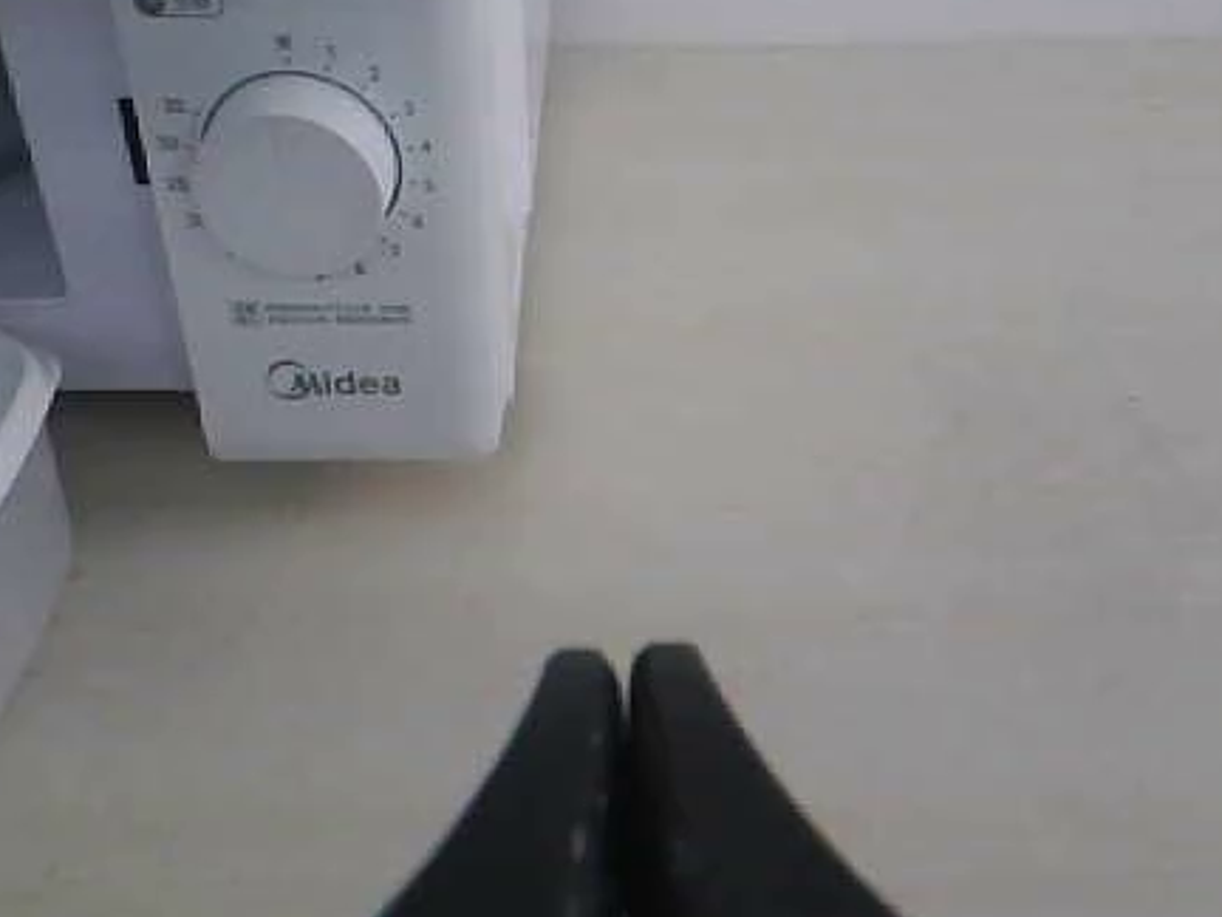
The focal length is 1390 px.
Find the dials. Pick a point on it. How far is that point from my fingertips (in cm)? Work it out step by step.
Where the fingertips would meet: at (619, 742), depth: about 12.0 cm
Dials: at (295, 176), depth: about 31.9 cm
Forward = object depth - fingertip depth = 31.9 - 12.0 = 19.9 cm
Right of the fingertips: about -7.5 cm
Down from the fingertips: about -7.6 cm
Total distance = sqrt(forward^2 + right^2 + down^2) = sqrt(19.9^2 + (-7.5)^2 + (-7.6)^2) = 22.6 cm
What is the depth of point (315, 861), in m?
0.304
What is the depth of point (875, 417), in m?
0.435
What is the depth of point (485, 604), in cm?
36.8
